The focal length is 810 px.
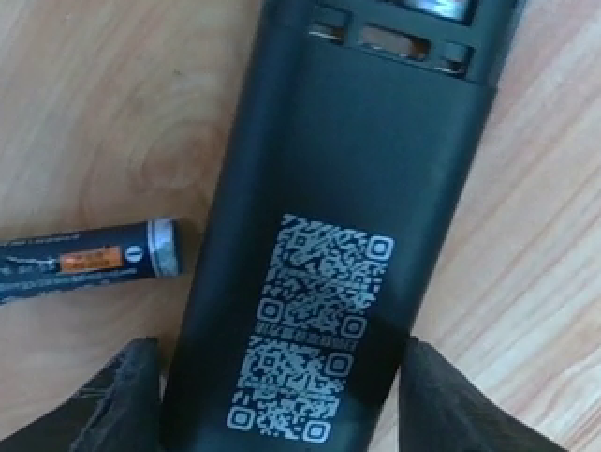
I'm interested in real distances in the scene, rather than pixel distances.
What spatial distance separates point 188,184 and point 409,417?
0.05 meters

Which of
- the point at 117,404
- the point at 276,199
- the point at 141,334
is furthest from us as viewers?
the point at 141,334

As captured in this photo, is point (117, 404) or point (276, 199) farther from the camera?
point (276, 199)

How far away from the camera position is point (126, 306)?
14.8 centimetres

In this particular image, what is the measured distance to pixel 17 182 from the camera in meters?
0.14

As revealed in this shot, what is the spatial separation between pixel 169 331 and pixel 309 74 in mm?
56

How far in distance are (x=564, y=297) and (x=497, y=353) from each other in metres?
0.02

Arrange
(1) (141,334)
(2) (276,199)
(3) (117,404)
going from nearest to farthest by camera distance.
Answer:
(3) (117,404), (2) (276,199), (1) (141,334)

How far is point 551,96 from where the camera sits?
141mm

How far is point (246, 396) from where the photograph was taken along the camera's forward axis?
0.14m

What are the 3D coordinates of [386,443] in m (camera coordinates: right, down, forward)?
(0.017, 0.044, 0.161)

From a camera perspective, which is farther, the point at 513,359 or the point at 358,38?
the point at 513,359

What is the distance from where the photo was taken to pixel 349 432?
142 mm

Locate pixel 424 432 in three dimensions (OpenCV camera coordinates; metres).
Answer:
(0.018, 0.030, 0.118)

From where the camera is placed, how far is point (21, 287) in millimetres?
136

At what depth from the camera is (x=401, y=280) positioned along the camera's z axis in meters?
0.14

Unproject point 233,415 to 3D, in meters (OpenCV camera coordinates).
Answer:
(-0.012, 0.033, 0.138)

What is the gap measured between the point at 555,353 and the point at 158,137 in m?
0.09

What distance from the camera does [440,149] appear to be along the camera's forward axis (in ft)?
0.42

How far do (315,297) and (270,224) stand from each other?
1.5 cm

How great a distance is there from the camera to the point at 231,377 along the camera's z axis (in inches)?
5.35

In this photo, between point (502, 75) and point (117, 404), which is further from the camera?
point (502, 75)

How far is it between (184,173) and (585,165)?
0.07 m
